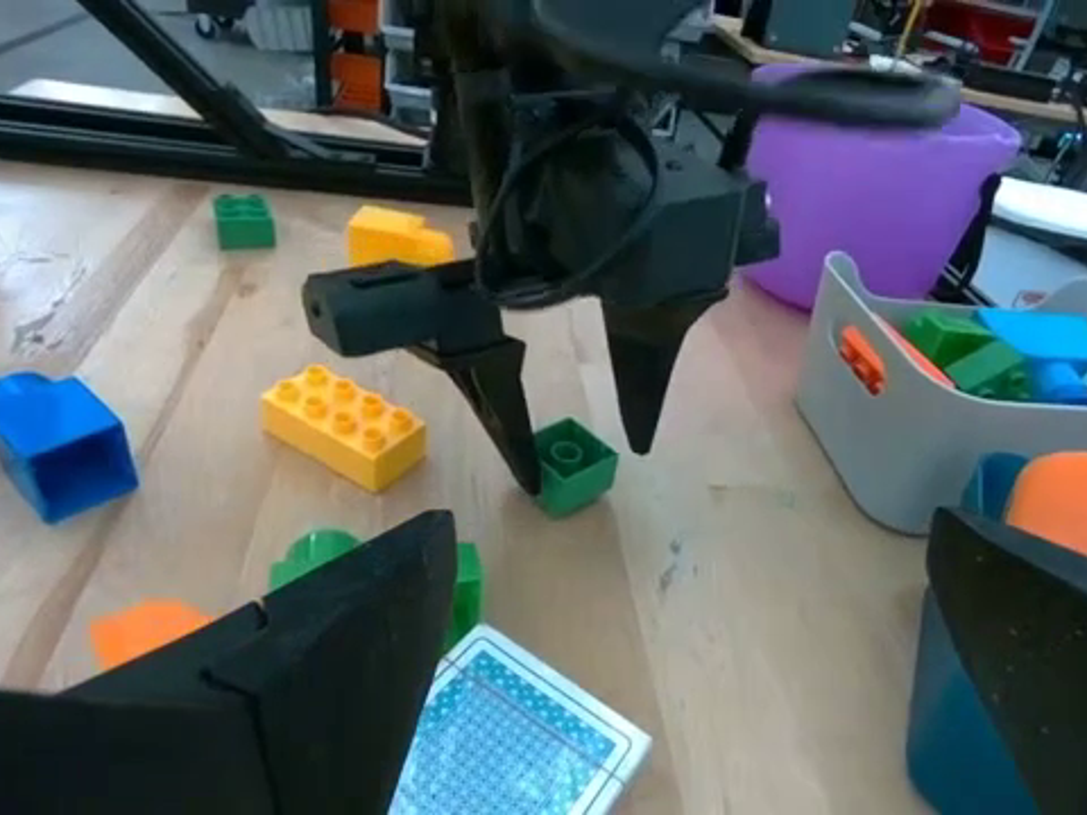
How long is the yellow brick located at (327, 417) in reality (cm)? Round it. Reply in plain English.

7 cm or so.

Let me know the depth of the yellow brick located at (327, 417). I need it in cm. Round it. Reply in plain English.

It's about 30 cm away.

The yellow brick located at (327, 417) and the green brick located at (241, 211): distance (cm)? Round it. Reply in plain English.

Looks like 21 cm.

